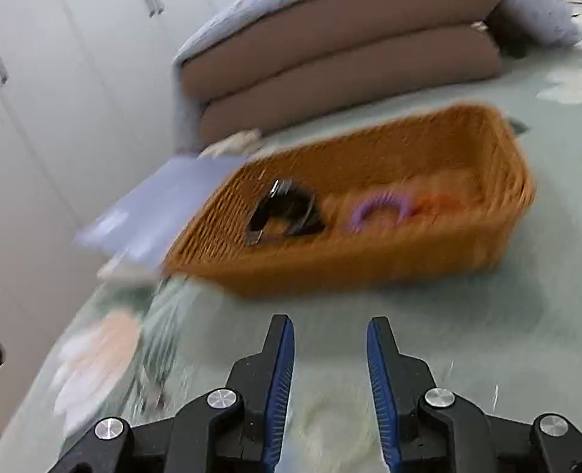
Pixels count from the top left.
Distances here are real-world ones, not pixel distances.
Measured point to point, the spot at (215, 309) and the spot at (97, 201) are 1079 millimeters apart.
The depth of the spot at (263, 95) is 676 millimeters.
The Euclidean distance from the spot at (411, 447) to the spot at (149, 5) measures 1896 millimeters.
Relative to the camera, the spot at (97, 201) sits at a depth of 1207 millimeters.
